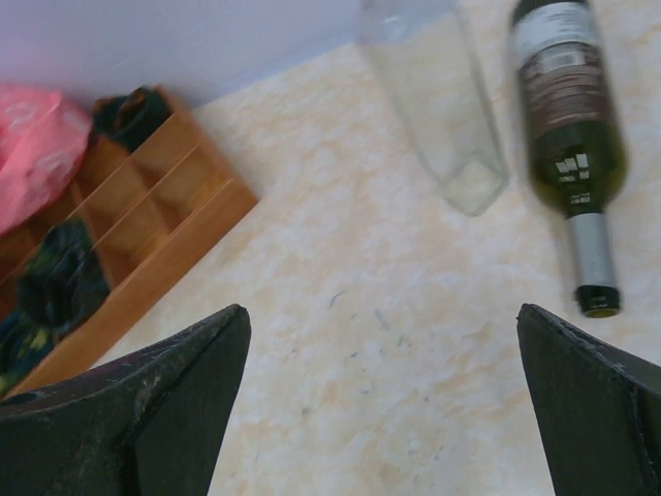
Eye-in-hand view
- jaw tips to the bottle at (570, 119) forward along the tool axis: 201 millimetres
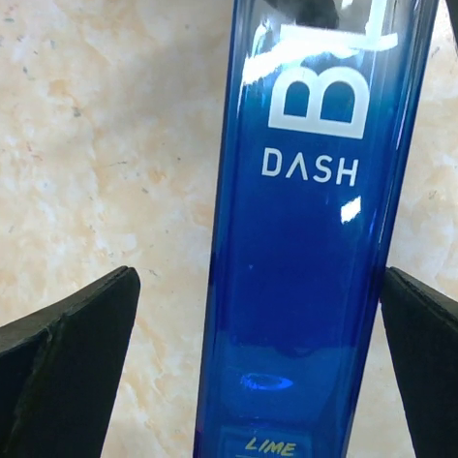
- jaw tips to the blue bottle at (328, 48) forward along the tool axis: 37 millimetres
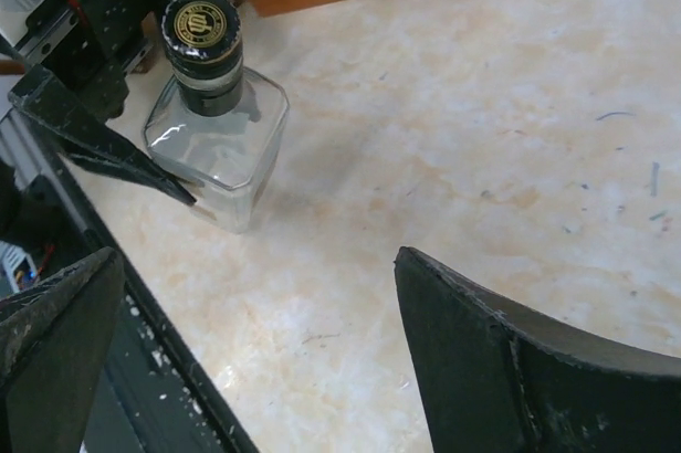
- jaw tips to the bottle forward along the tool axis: 105 millimetres
